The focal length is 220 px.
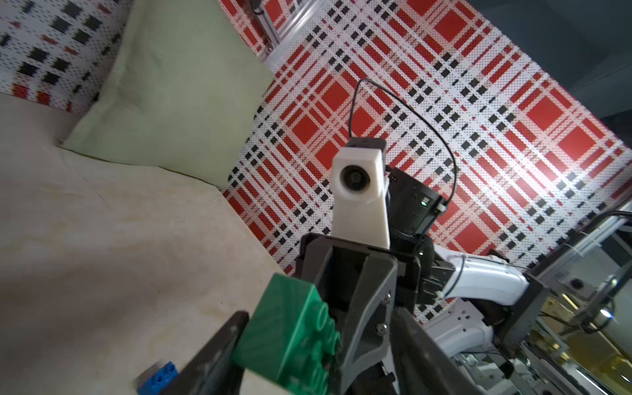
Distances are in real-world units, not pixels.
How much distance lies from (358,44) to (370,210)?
0.727m

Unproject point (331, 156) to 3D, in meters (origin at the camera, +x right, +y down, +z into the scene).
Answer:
(0.042, -0.120, 0.736)

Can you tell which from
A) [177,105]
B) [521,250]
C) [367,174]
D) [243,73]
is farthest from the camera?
[521,250]

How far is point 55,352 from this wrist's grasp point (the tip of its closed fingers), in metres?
0.302

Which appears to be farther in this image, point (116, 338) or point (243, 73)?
point (243, 73)

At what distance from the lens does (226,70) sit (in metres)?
0.517

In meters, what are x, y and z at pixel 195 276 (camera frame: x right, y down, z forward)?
(-0.228, 0.140, 0.408)

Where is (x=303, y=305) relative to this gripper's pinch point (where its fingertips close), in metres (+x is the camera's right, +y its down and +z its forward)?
(-0.006, -0.014, -0.016)

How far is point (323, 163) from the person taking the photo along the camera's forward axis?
0.740 metres

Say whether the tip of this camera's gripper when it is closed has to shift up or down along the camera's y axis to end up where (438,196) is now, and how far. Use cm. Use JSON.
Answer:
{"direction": "up", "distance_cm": 5.0}

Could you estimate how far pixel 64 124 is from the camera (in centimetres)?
41.6

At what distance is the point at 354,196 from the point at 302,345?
109 millimetres

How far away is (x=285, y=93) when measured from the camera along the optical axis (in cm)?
75.8

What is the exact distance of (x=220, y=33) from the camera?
18.70 inches

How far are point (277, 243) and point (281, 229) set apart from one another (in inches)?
1.87

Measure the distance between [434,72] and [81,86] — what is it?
899 millimetres

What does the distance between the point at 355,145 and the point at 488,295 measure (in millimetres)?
355

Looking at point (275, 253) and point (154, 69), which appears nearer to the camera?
point (154, 69)

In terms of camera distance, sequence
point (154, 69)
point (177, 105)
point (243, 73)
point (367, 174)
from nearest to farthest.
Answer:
point (367, 174), point (154, 69), point (177, 105), point (243, 73)

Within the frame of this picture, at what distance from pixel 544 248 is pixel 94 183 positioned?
3.569ft

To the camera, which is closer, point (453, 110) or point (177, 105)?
point (177, 105)

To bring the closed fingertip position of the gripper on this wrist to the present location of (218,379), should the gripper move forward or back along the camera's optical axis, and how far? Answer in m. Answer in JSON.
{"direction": "back", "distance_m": 0.026}

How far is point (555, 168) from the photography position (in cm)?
63.8

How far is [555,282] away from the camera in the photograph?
61.9cm

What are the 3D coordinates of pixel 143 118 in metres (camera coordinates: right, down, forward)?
(-0.330, -0.135, 0.417)

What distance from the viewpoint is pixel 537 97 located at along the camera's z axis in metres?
0.644

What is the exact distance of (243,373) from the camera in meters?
0.088
